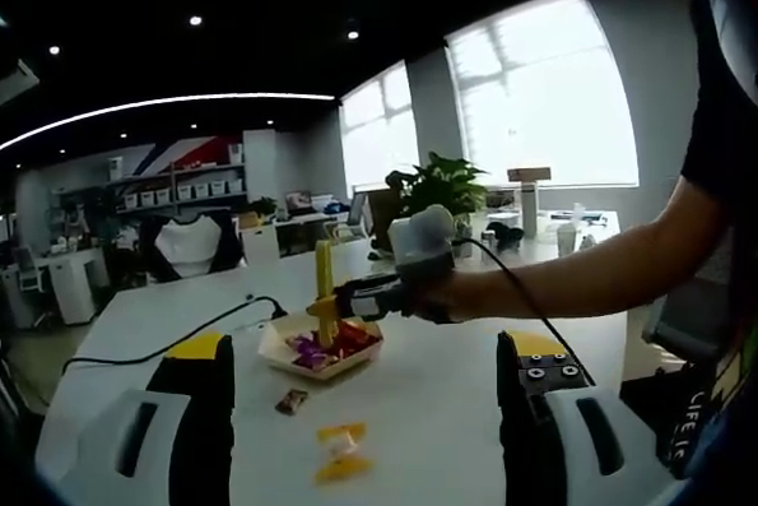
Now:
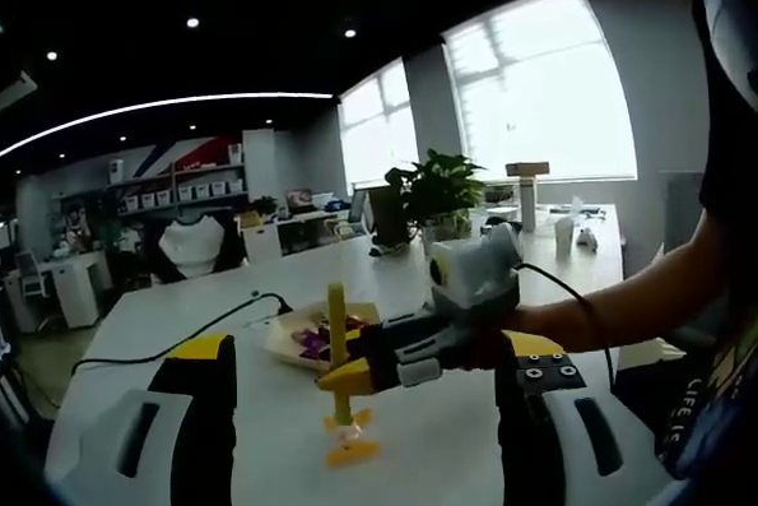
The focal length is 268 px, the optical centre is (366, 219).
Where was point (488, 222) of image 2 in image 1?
[489, 227]
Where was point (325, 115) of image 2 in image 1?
[326, 117]
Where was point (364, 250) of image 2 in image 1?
[363, 254]
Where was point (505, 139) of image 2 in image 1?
[506, 144]
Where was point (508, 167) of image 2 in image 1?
[510, 172]
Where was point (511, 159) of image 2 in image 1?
[513, 165]
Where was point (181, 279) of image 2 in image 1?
[177, 279]
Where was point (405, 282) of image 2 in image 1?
hidden
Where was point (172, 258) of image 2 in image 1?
[168, 257]
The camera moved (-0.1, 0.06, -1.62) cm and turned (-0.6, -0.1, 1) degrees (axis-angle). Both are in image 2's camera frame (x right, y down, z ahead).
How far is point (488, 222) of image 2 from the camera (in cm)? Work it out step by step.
Same point in image 1: (489, 227)
Lens distortion: too large to triangulate
Estimated depth ≈ 91.9 cm
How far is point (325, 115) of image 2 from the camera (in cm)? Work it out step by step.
Same point in image 1: (326, 117)
Lens distortion: small
Corrected for the turn = (326, 117) rotated by (0.6, 0.1, -1) degrees = (325, 115)
Parallax in x = 325 - 325 = 0 px, too small to triangulate
Estimated depth ≈ 463.7 cm
